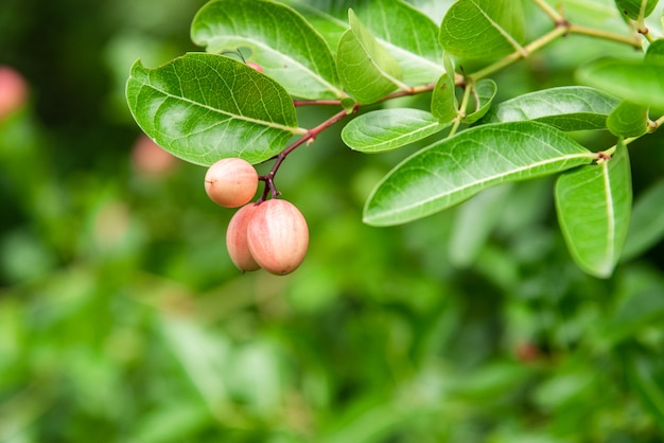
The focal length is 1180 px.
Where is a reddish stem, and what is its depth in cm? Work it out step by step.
Pixel: (295, 146)
Opposite edges: (257, 201), (357, 104)
Span in pixels = sqrt((357 - 257)^2 + (201 - 104)^2) = 139 px
Actual span: about 3.6 cm
Depth = focal length * actual span / span in pixels = 1180 * 3.6 / 139 = 30.6 cm
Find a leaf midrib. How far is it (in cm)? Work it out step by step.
Pixel: (484, 182)
Opposite edges: (369, 218), (592, 153)
Span in pixels = sqrt((592 - 369)^2 + (218 - 153)^2) = 232 px
Actual span: about 5.5 cm
Depth = focal length * actual span / span in pixels = 1180 * 5.5 / 232 = 28.0 cm
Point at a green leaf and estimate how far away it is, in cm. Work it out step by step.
Pixel: (470, 169)
Opposite edges: (366, 205), (568, 137)
Span in pixels = sqrt((568 - 366)^2 + (205 - 137)^2) = 213 px
Actual span: about 5.1 cm
Depth = focal length * actual span / span in pixels = 1180 * 5.1 / 213 = 28.3 cm
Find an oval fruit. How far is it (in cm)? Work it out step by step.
Pixel: (278, 236)
Opposite edges: (273, 198), (282, 275)
Span in pixels = sqrt((282 - 273)^2 + (275 - 198)^2) = 78 px
Actual span: about 1.9 cm
Depth = focal length * actual span / span in pixels = 1180 * 1.9 / 78 = 28.7 cm
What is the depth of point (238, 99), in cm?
29.9
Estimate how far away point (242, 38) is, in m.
0.32
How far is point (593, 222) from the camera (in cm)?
27.5
